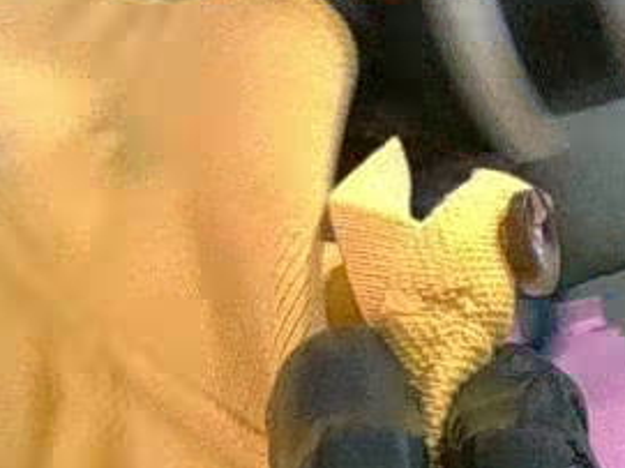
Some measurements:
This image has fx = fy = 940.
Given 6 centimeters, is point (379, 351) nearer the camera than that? No.
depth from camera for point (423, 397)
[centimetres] 8.7 centimeters.
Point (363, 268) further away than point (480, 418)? Yes.
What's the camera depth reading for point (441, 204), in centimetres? 10.2 centimeters.
